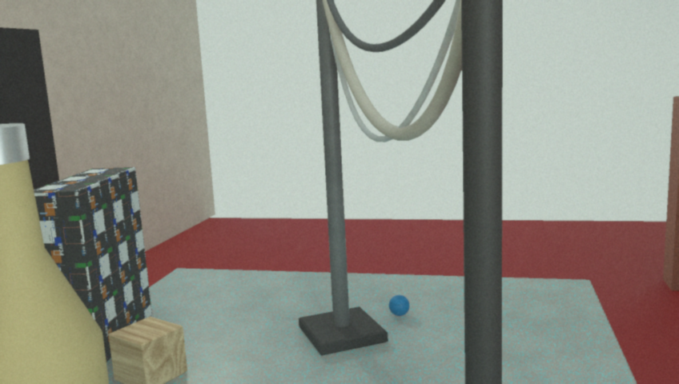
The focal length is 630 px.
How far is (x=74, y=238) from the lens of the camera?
68.3 cm

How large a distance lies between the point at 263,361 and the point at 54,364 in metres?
0.424

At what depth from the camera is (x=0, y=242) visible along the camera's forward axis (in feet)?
0.995

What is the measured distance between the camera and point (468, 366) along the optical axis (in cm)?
45.4

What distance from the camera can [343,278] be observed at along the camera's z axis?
0.746m

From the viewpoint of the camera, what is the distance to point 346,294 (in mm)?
752

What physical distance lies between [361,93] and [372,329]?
0.944ft

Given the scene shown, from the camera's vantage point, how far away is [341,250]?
739 millimetres

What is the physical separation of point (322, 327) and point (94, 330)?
447 millimetres

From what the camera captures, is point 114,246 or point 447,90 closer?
point 447,90

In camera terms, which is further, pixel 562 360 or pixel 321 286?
pixel 321 286

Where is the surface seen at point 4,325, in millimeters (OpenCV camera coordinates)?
(-158, 63, 299)

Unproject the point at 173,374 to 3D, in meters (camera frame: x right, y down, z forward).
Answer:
(-0.178, 0.195, 0.678)

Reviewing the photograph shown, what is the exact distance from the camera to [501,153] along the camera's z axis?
422 millimetres

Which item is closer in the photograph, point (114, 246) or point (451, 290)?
point (114, 246)

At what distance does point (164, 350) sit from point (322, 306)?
25.6cm

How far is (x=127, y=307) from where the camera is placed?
787mm

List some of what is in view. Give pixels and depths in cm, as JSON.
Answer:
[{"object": "ball", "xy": [399, 305], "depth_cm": 80.5}, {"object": "box", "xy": [98, 244], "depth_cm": 71.6}, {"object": "block", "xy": [148, 352], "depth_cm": 64.9}]
